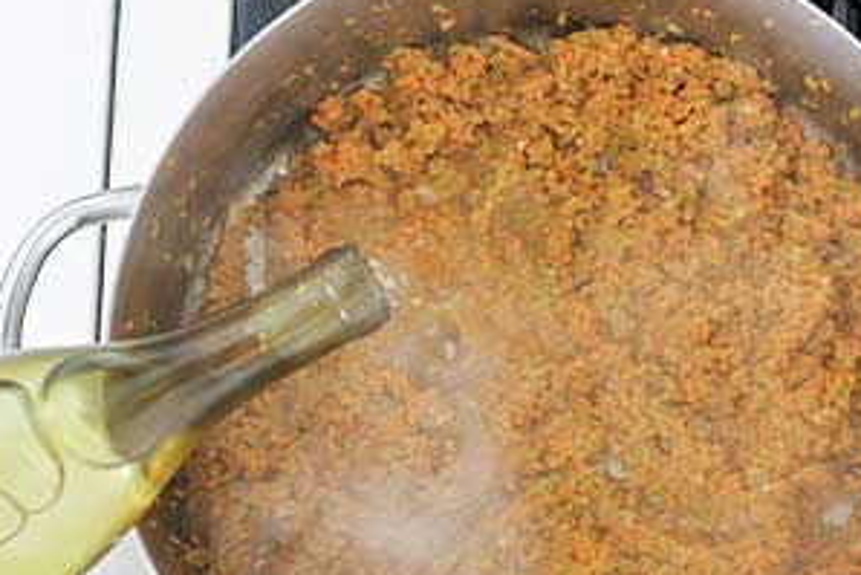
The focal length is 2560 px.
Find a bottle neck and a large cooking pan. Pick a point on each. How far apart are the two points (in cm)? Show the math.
Bottle neck: at (223, 359), depth ≈ 86.1 cm
Large cooking pan: at (533, 4), depth ≈ 97.9 cm
Difference across the image ≈ 17.2 cm
Depth difference = 97.9 − 86.1 = 11.8 cm
Distance = √(difference across the image² + depth difference²) = √(17.2² + 11.8²) = 20.9 cm
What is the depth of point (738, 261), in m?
0.957
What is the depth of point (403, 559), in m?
0.934
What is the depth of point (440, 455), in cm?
93.5
